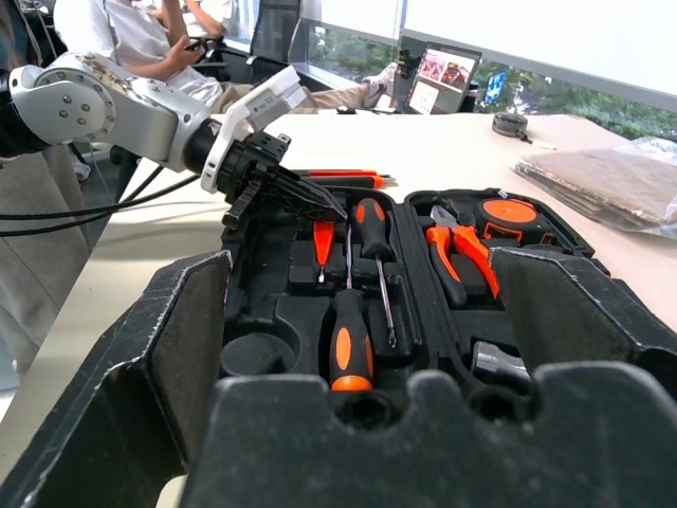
[request] What's the depth to the surface at <474, 249>?
[reply] Approximately 33.2 centimetres
[request] I wonder if the surface at <613, 275> is further away from the camera than the surface at <654, 178>. Return a boolean.
[reply] False
[request] Out of the surface at <477, 61> and the surface at <355, 163>, which is closer in?
[reply] The surface at <355, 163>
[request] Can you tell how far the surface at <140, 64> is from the camera?
[reply] Approximately 128.4 centimetres
[request] In three-dimensional space, how far apart are the surface at <474, 249> and the surface at <140, 64>?
[reply] Approximately 131.8 centimetres
[request] So how far away from us is the surface at <620, 359> in this picture?
[reply] Approximately 6.0 centimetres
[request] Please compute the straight-line distance between the surface at <654, 178> and the surface at <620, 359>.
[reply] Approximately 54.1 centimetres
